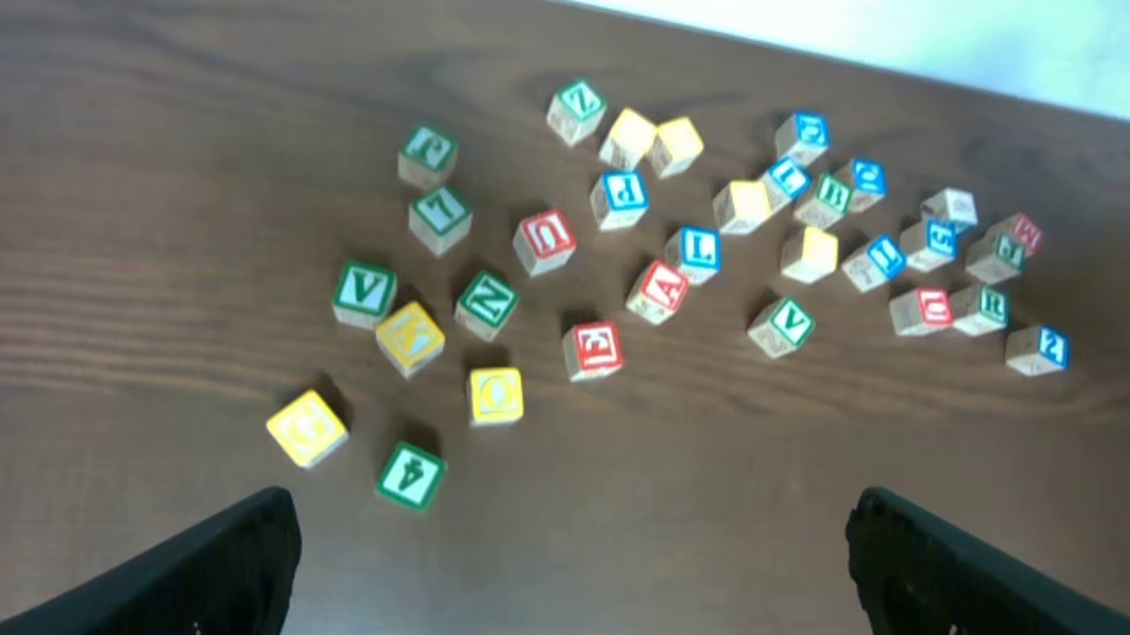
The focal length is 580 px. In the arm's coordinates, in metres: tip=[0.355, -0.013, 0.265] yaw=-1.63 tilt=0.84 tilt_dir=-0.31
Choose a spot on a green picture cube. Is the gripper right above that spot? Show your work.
Green picture cube: pixel (410, 482)
Going straight down, the gripper lands at: (441, 522)
Error right in the picture ≈ -0.020 m
Error up in the picture ≈ 0.020 m
Picture right, in the arm's axes = (cos(yaw), sin(yaw)) = (cos(-1.63), sin(-1.63)) = (-0.059, -0.998)
Picture up, in the arm's axes = (-sin(yaw), cos(yaw)) = (0.998, -0.059)
Move = error right · picture right + error up · picture up = -0.020 · (-0.059, -0.998) + 0.020 · (0.998, -0.059) = (0.021, 0.019) m
Target = tip + move = (0.355, -0.013) + (0.021, 0.019) = (0.376, 0.006) m
Length of the move = √(0.021² + 0.019²) = 0.028 m
Lined up (within 0.02 m)? 0.028 ≥ 0.02, so no
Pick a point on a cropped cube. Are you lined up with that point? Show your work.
Cropped cube: pixel (426, 164)
Going straight down, the gripper lands at: (441, 522)
Error right in the picture ≈ -0.031 m
Error up in the picture ≈ 0.221 m
Picture right, in the arm's axes = (cos(yaw), sin(yaw)) = (cos(-1.63), sin(-1.63)) = (-0.059, -0.998)
Picture up, in the arm's axes = (-sin(yaw), cos(yaw)) = (0.998, -0.059)
Move = error right · picture right + error up · picture up = -0.031 · (-0.059, -0.998) + 0.221 · (0.998, -0.059) = (0.222, 0.018) m
Target = tip + move = (0.355, -0.013) + (0.222, 0.018) = (0.577, 0.005) m
Length of the move = √(0.222² + 0.018²) = 0.223 m
Lined up (within 0.02 m)? 0.223 ≥ 0.02, so no
